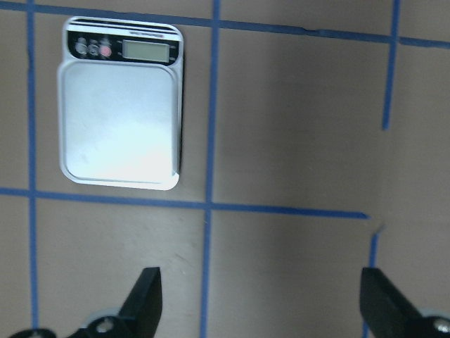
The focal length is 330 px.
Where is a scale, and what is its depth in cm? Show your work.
Position in the image: (121, 70)
Endpoints: (117, 186), (122, 20)
Size in the image = √((122 - 117)² + (186 - 20)²) = 166 px
True size ≈ 21.3 cm
Depth = focal length × true size / size in the image = 330 × 21.3 / 166 = 42.3 cm
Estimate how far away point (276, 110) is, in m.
0.450
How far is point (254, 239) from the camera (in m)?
0.473
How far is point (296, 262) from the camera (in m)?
0.481
